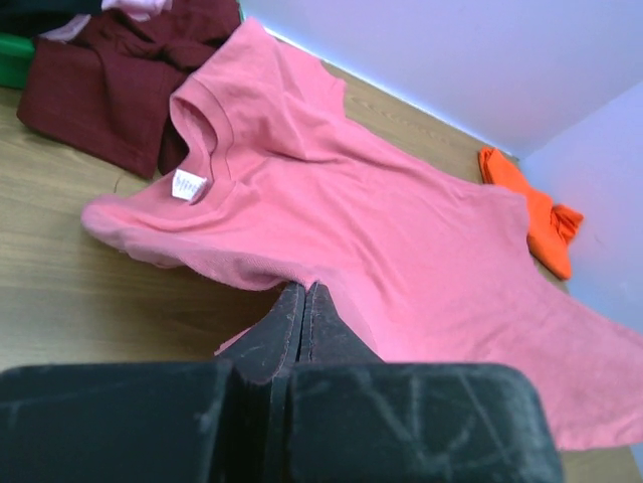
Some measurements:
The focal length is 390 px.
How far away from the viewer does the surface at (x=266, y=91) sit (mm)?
Roughly 414 millimetres.
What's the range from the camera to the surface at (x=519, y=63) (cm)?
Close to 69.4 centimetres.
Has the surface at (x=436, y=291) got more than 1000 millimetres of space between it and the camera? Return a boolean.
False
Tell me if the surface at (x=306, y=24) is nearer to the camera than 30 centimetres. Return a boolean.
False
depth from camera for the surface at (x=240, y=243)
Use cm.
Estimated at 39.3 centimetres.
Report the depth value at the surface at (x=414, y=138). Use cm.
The camera is 69.6 centimetres from the surface at (x=414, y=138).
